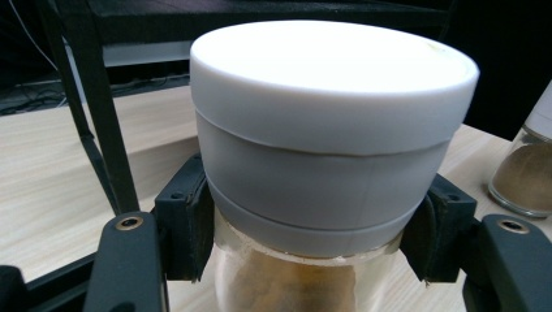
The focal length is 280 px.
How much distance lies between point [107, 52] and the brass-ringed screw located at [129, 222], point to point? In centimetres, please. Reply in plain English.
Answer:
As the crow flies, point [107, 52] to the brass-ringed screw located at [129, 222] is 202.0 cm.
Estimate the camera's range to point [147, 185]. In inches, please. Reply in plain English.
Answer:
In this image, the depth of point [147, 185] is roughly 10.8 in.
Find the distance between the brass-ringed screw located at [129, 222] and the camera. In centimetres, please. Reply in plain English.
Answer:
Seen from the camera, the brass-ringed screw located at [129, 222] lies at a depth of 6.7 cm.
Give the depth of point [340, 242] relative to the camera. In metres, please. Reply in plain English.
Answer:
In camera coordinates, point [340, 242] has a depth of 0.062 m.
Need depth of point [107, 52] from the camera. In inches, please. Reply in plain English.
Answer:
The distance from the camera to point [107, 52] is 67.1 in.
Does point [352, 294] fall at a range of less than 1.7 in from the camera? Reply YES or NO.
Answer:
NO
